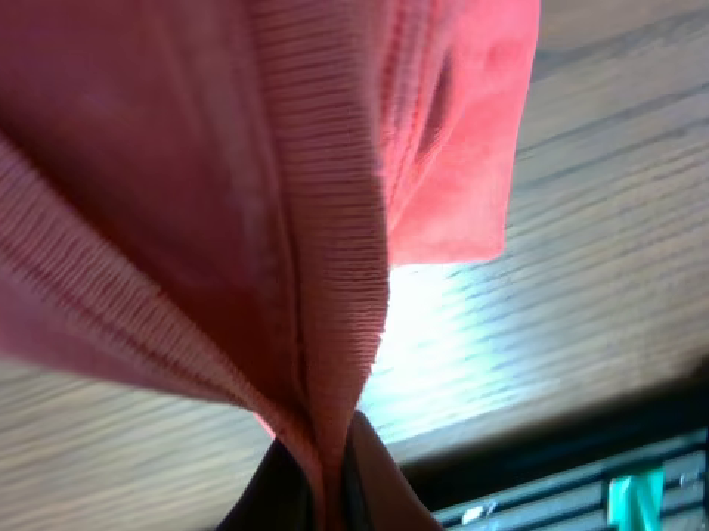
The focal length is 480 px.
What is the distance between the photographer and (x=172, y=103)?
0.114 metres

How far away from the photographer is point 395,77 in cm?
11.6

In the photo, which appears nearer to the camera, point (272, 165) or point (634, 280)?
point (272, 165)

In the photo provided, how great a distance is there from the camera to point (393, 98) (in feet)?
0.385

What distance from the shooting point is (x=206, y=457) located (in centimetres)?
19.1

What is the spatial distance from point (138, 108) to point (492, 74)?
0.089 meters

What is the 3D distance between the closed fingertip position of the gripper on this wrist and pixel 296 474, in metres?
0.029

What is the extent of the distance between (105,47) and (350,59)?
58 mm

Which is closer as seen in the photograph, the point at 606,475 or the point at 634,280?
the point at 634,280

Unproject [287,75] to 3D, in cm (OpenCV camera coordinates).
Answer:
(-1.6, -4.3, 10.9)

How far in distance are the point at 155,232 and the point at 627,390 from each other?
0.192 m

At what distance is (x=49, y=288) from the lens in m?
0.120

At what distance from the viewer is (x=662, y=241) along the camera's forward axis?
0.169 meters

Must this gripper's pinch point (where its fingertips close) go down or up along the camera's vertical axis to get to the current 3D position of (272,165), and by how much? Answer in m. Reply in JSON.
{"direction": "up", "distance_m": 0.058}

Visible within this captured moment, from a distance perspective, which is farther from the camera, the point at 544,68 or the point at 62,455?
the point at 62,455

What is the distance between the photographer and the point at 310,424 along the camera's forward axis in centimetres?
8.6

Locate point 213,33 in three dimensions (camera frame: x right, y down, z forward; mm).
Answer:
(-32, -53, 107)

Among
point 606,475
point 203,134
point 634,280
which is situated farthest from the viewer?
point 606,475

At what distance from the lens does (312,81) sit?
109 millimetres

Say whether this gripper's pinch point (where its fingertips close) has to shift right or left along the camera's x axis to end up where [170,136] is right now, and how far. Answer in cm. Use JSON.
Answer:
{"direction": "left", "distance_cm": 4.0}

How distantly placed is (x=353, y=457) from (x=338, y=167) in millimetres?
68

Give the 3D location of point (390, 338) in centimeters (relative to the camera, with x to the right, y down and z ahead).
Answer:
(1.3, 2.6, 17.4)

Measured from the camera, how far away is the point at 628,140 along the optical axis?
150mm

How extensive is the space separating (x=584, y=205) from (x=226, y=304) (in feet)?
0.383

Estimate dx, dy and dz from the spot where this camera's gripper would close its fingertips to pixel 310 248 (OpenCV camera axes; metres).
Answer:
(-0.005, -0.038, 0.025)

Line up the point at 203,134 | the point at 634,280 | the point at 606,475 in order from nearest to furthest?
1. the point at 203,134
2. the point at 634,280
3. the point at 606,475

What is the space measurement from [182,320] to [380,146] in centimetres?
7.0
